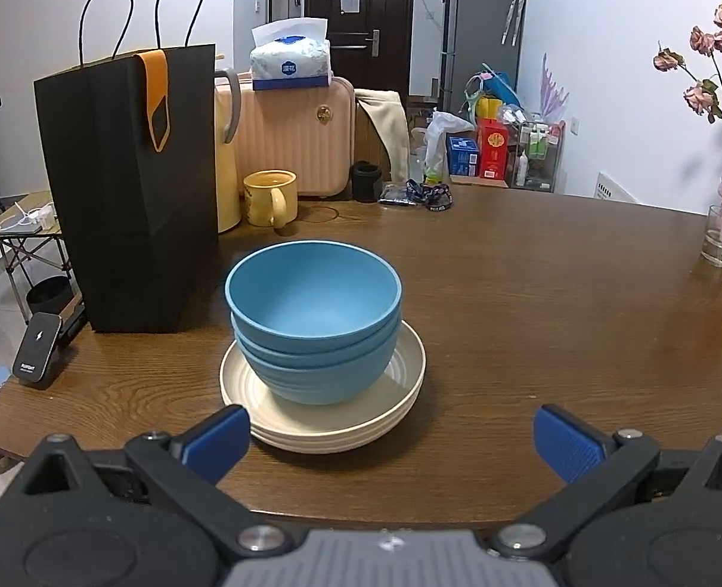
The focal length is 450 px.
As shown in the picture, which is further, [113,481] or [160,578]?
[113,481]

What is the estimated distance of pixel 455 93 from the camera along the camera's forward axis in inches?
125.97

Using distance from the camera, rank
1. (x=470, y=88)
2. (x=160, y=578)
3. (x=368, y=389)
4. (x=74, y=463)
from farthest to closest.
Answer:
(x=470, y=88) > (x=368, y=389) > (x=74, y=463) > (x=160, y=578)

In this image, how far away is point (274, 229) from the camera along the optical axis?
0.790m

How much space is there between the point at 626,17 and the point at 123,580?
6.980 feet

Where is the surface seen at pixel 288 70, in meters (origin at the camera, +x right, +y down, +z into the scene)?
(-0.138, -0.405, 0.735)

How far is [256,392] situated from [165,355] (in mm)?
153

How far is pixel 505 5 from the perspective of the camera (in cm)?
275.0

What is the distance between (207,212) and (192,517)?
26.20 inches

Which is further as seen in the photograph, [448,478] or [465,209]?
[465,209]

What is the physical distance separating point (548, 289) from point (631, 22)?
1569 millimetres

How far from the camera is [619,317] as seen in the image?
0.561 m

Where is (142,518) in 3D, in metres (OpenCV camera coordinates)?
(-0.036, 0.036, 0.059)

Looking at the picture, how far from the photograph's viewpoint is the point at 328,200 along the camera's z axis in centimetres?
91.3

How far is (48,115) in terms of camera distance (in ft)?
1.203

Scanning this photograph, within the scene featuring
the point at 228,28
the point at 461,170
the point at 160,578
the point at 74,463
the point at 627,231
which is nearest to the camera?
the point at 160,578

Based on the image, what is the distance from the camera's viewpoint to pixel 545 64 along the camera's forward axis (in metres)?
2.431

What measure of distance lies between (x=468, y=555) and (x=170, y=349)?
1.714ft

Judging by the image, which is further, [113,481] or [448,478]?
[448,478]

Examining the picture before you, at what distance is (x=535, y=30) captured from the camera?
2552 millimetres

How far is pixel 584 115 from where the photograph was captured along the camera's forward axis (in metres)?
1.920

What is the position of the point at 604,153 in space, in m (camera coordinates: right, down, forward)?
(1.096, -0.646, 1.732)

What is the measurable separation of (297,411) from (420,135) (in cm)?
379.2
